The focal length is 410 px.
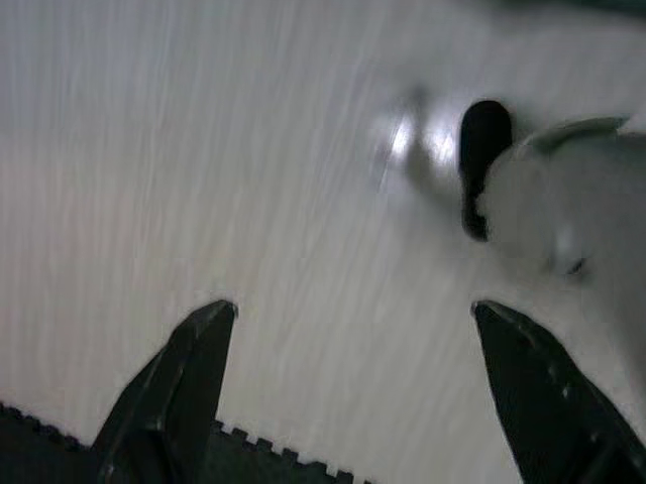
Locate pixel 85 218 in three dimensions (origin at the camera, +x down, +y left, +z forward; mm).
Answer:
(-42, 401, 683)

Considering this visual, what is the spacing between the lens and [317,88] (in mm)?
552

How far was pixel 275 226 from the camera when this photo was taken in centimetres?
62.3

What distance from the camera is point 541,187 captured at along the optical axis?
0.22m

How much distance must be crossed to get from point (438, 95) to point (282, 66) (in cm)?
21.1

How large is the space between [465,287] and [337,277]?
0.19 m

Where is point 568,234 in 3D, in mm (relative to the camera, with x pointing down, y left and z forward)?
(-4, -113, 190)

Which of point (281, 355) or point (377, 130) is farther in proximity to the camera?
point (281, 355)

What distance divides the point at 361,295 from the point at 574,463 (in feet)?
1.86

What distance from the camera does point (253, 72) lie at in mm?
560

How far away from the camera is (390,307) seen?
63.2 cm

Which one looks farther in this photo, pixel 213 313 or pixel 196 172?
pixel 196 172

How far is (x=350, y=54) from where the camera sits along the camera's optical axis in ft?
1.75

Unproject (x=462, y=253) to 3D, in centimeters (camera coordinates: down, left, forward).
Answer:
(1.5, -19.2, 58.0)

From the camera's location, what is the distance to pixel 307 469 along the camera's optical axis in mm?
747

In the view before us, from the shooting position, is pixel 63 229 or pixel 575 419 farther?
pixel 63 229

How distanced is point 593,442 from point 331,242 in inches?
21.72

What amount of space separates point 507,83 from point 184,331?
549mm

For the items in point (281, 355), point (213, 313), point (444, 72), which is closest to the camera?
point (213, 313)

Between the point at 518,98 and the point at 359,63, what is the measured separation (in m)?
0.21

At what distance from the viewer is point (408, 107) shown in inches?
21.32

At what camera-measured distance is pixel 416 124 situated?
545 mm

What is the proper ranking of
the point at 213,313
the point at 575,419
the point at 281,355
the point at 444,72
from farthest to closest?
the point at 281,355
the point at 444,72
the point at 213,313
the point at 575,419
